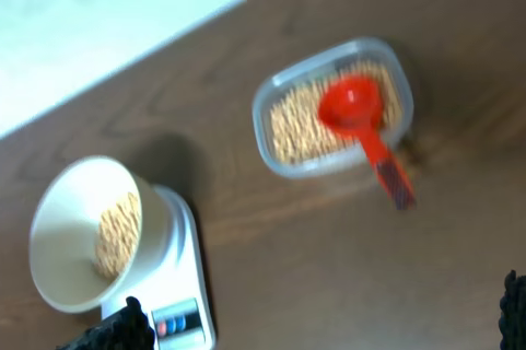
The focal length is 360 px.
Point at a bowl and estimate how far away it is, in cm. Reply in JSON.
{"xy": [96, 181], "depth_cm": 42.9}
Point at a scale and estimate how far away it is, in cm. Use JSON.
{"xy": [170, 293], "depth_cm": 42.5}
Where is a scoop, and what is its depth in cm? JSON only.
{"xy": [350, 111], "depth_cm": 35.9}
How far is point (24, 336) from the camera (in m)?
0.521
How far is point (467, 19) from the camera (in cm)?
40.3
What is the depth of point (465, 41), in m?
0.398
